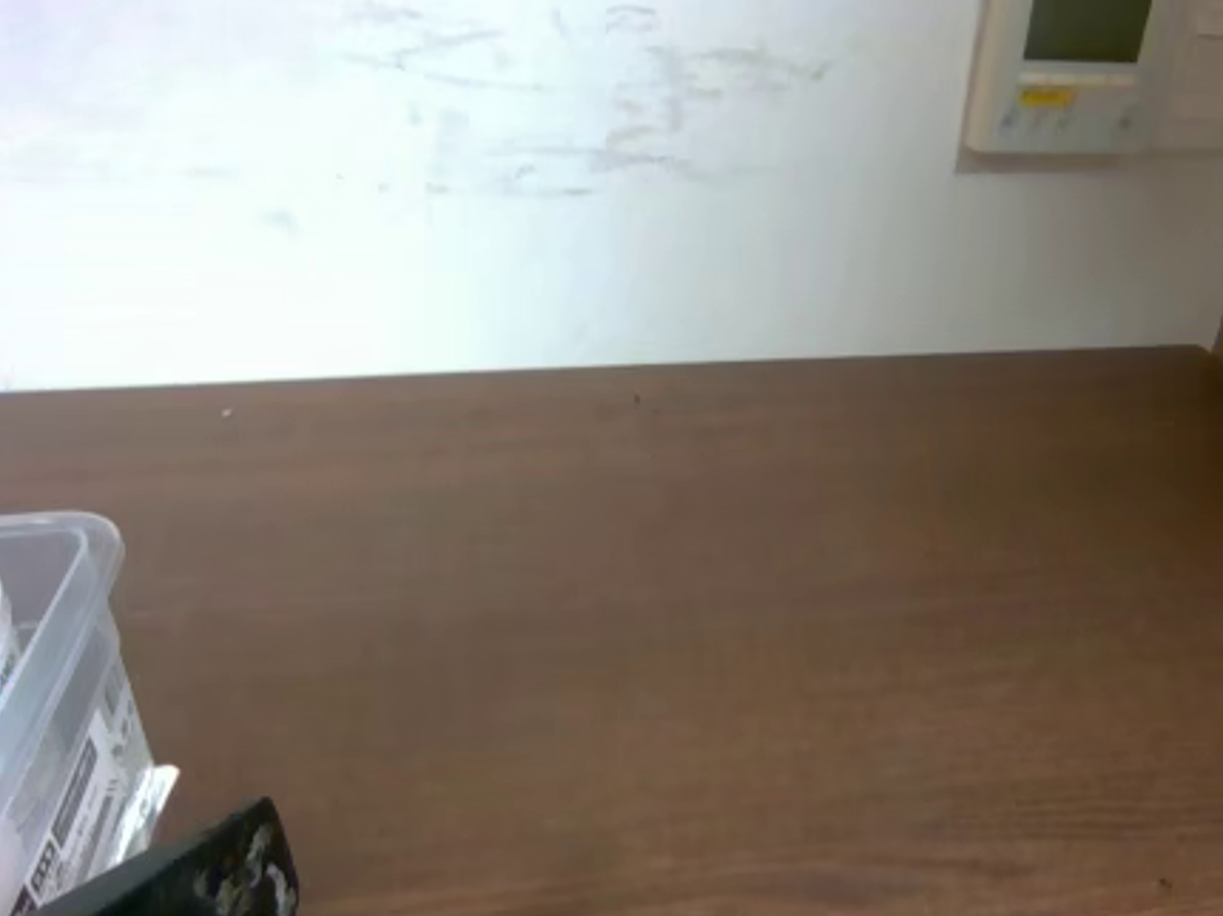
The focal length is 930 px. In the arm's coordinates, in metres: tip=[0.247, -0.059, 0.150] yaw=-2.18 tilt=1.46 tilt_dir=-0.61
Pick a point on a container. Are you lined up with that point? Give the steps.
Container: pixel (49, 812)
Spot straight below the gripper: below the picture
Gap right in the picture ≈ -0.155 m
Gap up in the picture ≈ 0.082 m
Picture right, in the arm's axes = (cos(yaw), sin(yaw)) = (cos(-2.18), sin(-2.18)) = (-0.572, -0.820)
Picture up, in the arm's axes = (-sin(yaw), cos(yaw)) = (0.820, -0.572)
Move = gap right * picture right + gap up * picture up = -0.155 * (-0.572, -0.820) + 0.082 * (0.820, -0.572) = (0.156, 0.080) m
Target = tip + move = (0.247, -0.059) + (0.156, 0.080) = (0.403, 0.021) m
Distance to move = sqrt(0.156^2 + 0.080^2) = 0.175 m
Lined up (within 0.02 m)? 0.175 >= 0.02, so no
